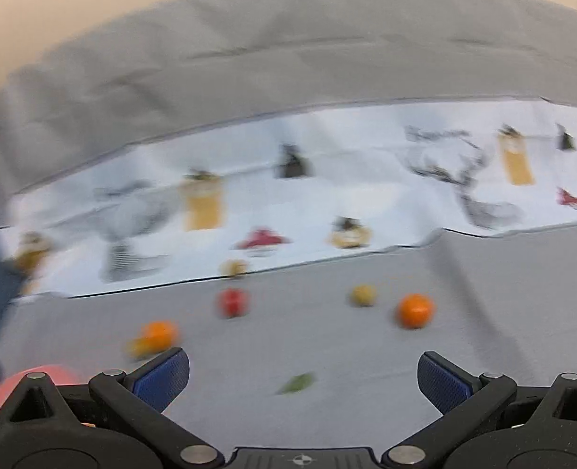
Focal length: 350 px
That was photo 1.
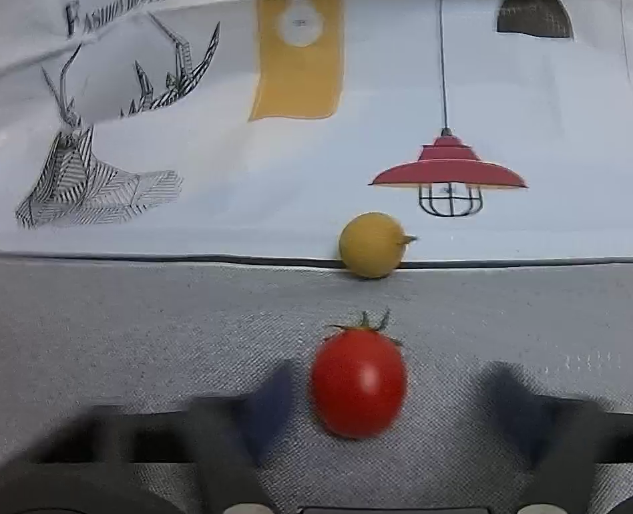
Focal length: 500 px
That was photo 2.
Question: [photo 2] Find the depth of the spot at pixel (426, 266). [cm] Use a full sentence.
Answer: The camera is separated from the spot at pixel (426, 266) by 20.9 centimeters.

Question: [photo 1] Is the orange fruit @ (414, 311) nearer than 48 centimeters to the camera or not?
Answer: yes

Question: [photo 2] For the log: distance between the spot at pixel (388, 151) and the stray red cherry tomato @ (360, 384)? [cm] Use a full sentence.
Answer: The distance from the spot at pixel (388, 151) to the stray red cherry tomato @ (360, 384) is 16.9 centimeters.

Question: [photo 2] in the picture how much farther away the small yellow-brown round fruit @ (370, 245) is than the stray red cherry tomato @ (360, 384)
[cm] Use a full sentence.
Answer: Depth-wise, the small yellow-brown round fruit @ (370, 245) exceeds the stray red cherry tomato @ (360, 384) by 5.3 centimeters.

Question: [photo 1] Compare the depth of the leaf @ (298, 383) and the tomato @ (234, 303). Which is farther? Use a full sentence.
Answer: Of the leaf @ (298, 383) and the tomato @ (234, 303), the one with the larger depth is the tomato.

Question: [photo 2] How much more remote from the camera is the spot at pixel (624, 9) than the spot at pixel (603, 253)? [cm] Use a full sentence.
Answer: From the camera, the spot at pixel (624, 9) is more distant than the spot at pixel (603, 253) by 8.5 centimeters.

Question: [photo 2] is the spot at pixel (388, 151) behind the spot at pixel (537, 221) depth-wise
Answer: yes

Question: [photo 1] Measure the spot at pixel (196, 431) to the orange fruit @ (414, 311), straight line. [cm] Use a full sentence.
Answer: The real-world distance between the spot at pixel (196, 431) and the orange fruit @ (414, 311) is approximately 26.1 centimeters.

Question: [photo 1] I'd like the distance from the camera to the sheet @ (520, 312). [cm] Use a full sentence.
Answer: The range from the camera to the sheet @ (520, 312) is 34.1 centimeters.

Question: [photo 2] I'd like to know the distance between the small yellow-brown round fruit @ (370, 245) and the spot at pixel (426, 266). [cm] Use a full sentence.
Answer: Between the small yellow-brown round fruit @ (370, 245) and the spot at pixel (426, 266), the distance is 2.8 centimeters.

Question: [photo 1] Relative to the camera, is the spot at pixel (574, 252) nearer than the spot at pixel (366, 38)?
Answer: yes

